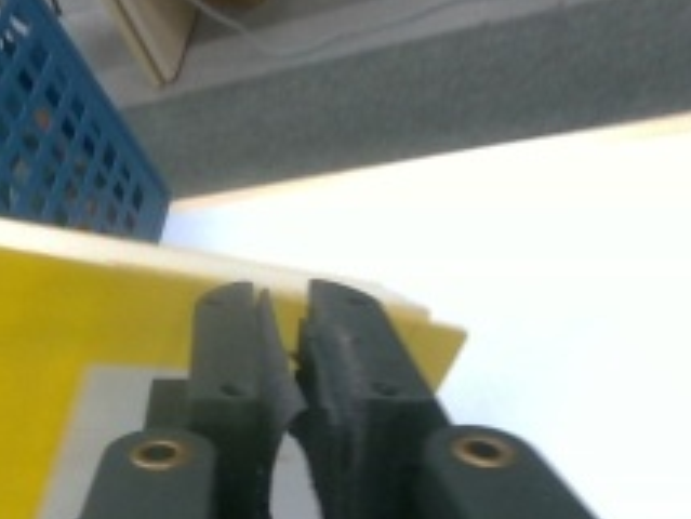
How do the yellow cover at (1, 374) and the blue file rack at (1, 82) compare, which is closer to the camera?
(a) the blue file rack
(b) the yellow cover
Answer: b
What's the camera's distance to the spot at (215, 124)?
(a) 64.7 in
(b) 105.9 in
(c) 283.7 in
(d) 173.4 in
Answer: a
What's the distance to the spot at (585, 8) from the camera position?
(a) 31.7 in
(b) 61.0 in
Answer: b
In this picture, how far from the camera is the spot at (390, 1)?
(a) 69.1 in
(b) 140.7 in
(c) 34.0 in
Answer: a
Find the depth of the spot at (520, 416).
(a) 12.3 in
(b) 7.5 in
Answer: a
If I'm looking through this camera, how far away is the spot at (553, 316)?
(a) 39.5 in
(b) 13.3 in
(c) 23.0 in
Answer: b
how far between the yellow cover at (1, 374) and the blue file rack at (1, 82)
(a) 9.8 in
(b) 2.3 in
(c) 4.8 in
(d) 1.1 in
Answer: a
